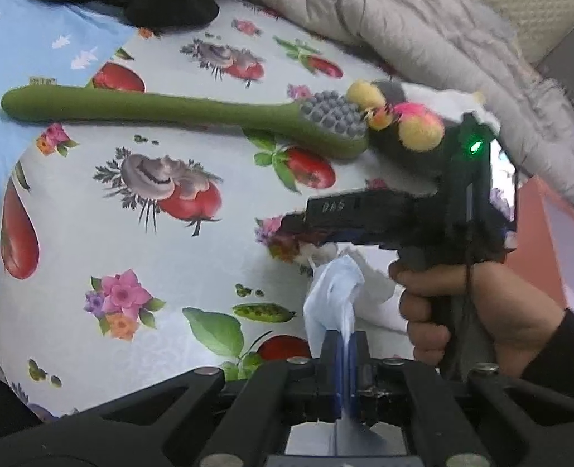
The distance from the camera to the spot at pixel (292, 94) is 56.5 centimeters.
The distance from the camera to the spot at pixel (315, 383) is 10.1 centimeters.
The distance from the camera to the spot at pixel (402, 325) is 40.6 centimeters.
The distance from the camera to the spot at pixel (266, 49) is 61.1 centimeters.
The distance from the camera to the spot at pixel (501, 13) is 166.7 centimeters.
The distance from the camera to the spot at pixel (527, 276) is 45.0 centimeters.
